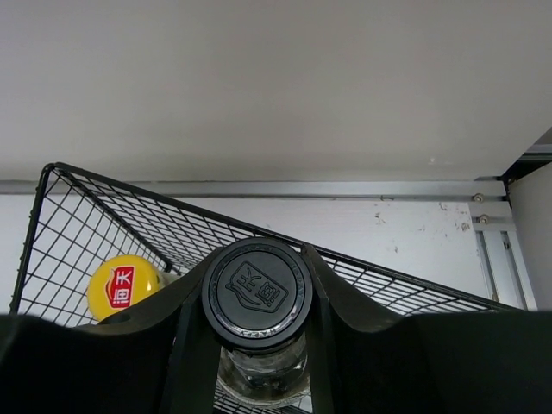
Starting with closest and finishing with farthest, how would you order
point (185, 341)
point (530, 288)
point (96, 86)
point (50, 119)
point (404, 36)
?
point (185, 341) < point (404, 36) < point (96, 86) < point (50, 119) < point (530, 288)

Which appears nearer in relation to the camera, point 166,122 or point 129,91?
point 129,91

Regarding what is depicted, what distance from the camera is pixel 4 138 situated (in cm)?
37.5

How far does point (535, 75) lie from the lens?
0.287 meters

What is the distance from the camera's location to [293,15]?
0.790 ft

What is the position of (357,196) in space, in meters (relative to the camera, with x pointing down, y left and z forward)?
(-0.017, -0.102, 0.435)

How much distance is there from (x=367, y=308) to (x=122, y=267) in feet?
0.397

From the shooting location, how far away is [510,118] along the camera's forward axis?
0.338 m

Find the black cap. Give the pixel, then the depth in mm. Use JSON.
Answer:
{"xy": [257, 293], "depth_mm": 92}

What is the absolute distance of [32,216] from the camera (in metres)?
0.175

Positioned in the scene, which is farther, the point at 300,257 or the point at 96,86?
the point at 96,86

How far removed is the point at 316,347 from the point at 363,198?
0.361 meters

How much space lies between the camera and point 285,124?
34.9 centimetres

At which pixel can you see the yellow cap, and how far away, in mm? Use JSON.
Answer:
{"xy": [125, 287], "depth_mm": 154}

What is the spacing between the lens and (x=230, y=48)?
267mm

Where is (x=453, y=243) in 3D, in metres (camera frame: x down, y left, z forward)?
(0.040, -0.204, 0.395)

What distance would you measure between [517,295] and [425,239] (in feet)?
0.394

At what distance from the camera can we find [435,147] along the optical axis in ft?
1.250

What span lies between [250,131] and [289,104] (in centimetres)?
5.6
